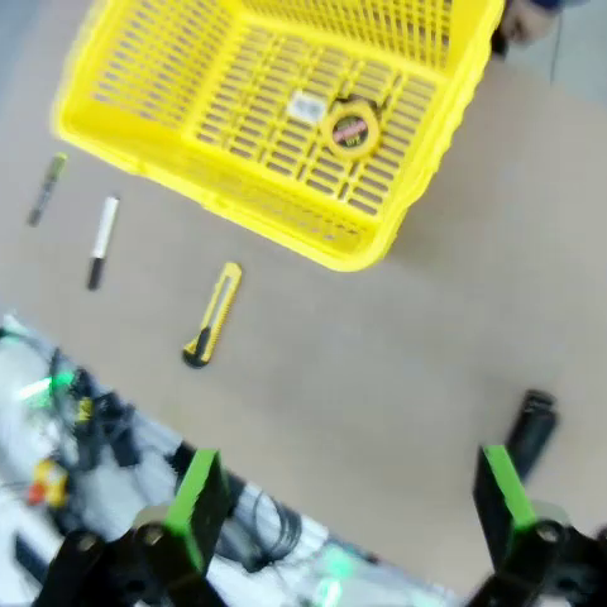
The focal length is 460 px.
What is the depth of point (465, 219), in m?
0.471
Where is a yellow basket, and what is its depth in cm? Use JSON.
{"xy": [209, 98], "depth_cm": 50.6}
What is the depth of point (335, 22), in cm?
42.5
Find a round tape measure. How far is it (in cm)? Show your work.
Location: (349, 129)
Opposite edges: (325, 138), (377, 121)
Size in the image = sqrt((377 - 325)**2 + (138 - 121)**2) = 55 px
Physical size ~ 5.7 cm
Depth = focal length * physical size / size in the image = 460 * 5.7 / 55 = 47.7 cm
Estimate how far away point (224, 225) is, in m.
0.532
